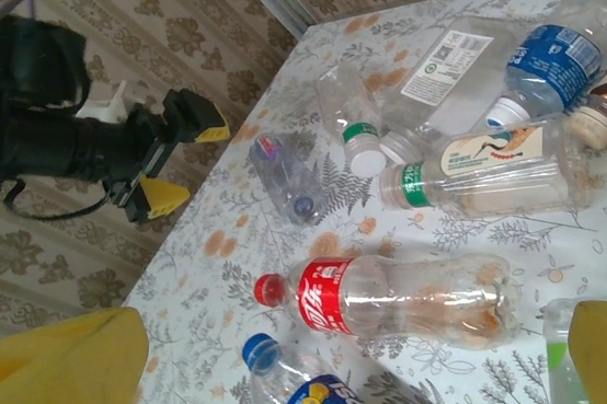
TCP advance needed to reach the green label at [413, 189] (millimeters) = 245
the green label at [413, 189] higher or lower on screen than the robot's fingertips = higher
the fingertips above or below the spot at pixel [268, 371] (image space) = above
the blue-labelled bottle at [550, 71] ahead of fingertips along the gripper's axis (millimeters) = 254
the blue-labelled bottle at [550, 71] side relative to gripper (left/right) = right
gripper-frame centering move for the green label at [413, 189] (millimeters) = right: 52 and down: 101
